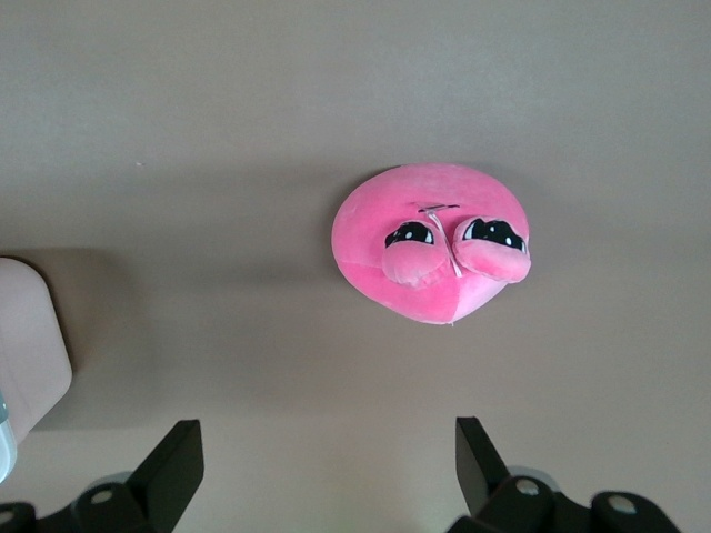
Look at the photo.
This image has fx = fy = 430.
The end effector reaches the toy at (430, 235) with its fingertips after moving 6.4cm right, 6.6cm up and 15.4cm forward.
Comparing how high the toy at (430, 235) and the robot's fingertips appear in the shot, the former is higher.
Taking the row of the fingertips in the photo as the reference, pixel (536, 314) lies above it.
